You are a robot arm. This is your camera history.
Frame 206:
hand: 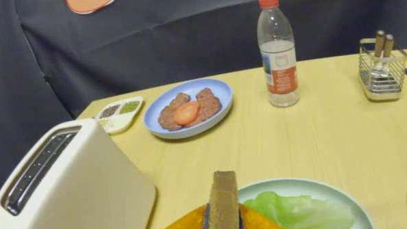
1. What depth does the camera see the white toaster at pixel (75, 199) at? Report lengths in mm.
169 mm
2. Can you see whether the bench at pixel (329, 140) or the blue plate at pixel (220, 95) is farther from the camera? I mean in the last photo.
the blue plate
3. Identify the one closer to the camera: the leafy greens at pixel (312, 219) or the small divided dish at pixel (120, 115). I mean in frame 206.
the leafy greens
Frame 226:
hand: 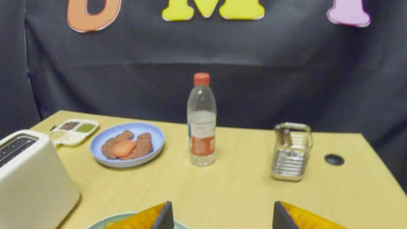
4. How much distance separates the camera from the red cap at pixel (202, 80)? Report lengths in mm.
428 mm
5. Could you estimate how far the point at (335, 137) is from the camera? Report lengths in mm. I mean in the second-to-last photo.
300 mm
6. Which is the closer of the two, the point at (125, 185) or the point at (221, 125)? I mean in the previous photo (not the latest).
the point at (125, 185)
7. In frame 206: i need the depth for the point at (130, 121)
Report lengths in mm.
532 mm
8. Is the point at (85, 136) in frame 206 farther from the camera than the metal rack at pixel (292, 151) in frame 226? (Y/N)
N
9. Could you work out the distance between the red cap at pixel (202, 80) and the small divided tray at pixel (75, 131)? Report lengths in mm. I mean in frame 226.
487 mm
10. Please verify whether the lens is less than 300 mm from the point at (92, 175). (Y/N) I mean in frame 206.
Y
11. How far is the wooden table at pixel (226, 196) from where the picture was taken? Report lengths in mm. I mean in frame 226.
404 mm
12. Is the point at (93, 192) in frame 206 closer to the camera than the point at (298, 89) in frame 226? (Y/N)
Y
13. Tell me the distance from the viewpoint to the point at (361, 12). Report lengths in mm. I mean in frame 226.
520 mm
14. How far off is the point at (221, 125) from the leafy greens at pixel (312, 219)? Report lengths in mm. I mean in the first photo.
274 mm
